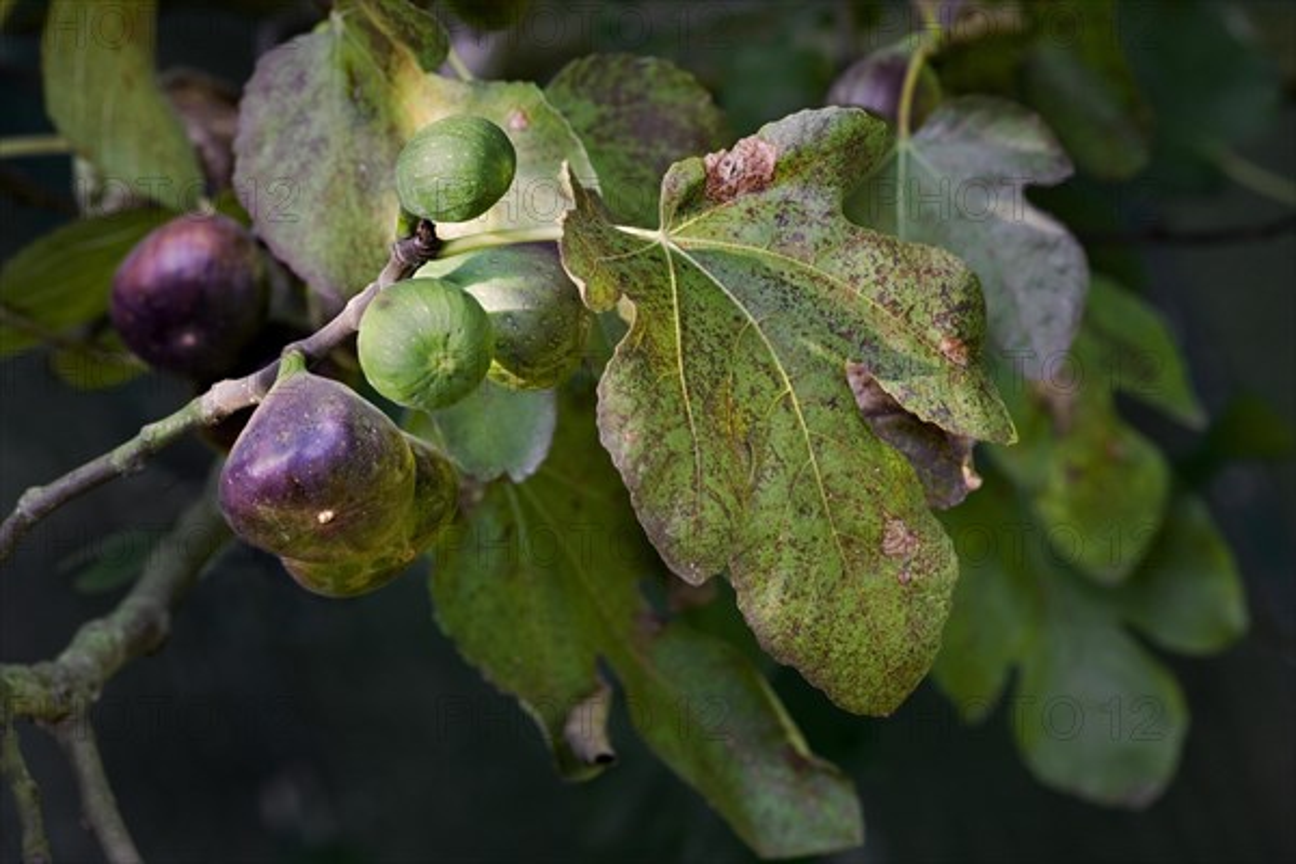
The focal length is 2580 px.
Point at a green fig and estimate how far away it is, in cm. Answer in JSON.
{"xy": [523, 312], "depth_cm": 60.8}
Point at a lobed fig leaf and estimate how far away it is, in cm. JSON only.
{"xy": [787, 398], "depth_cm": 64.7}
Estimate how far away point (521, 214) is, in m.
0.653
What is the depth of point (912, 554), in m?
0.636
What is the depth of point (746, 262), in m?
0.656
